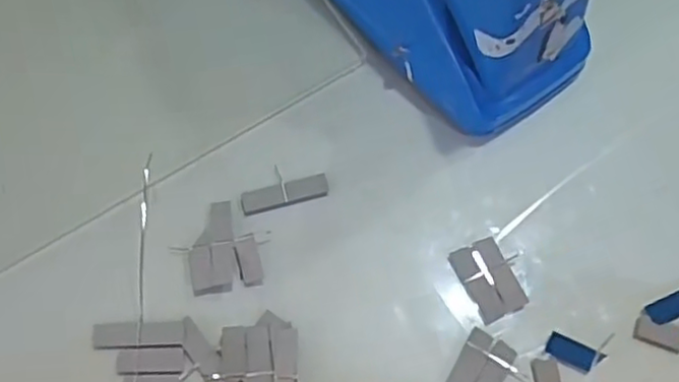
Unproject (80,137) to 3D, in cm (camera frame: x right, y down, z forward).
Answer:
(-12.4, -2.6, 33.0)

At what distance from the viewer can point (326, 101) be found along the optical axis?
0.328m

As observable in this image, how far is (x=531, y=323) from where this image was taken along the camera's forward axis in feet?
0.937

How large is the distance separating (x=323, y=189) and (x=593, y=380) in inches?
5.42

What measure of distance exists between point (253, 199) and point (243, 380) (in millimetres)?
79

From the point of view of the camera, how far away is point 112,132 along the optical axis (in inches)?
13.03

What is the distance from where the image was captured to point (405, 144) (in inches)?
12.58

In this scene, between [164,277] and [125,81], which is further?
[125,81]

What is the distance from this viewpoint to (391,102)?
0.327 m

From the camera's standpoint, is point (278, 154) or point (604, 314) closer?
point (604, 314)

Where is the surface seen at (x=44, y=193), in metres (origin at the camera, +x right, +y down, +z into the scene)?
(-0.138, 0.001, 0.323)

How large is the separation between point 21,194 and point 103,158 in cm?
4.0

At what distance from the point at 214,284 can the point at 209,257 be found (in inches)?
0.48

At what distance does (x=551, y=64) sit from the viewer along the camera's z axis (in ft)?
0.984

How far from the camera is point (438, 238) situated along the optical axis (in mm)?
300

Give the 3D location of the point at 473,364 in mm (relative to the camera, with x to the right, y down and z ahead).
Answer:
(55, 71, 282)

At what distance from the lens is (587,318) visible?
0.933 ft

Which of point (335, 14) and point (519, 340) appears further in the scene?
point (335, 14)

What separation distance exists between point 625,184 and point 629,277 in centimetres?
4.3

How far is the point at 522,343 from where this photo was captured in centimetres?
28.3

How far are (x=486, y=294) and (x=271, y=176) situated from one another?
0.354ft
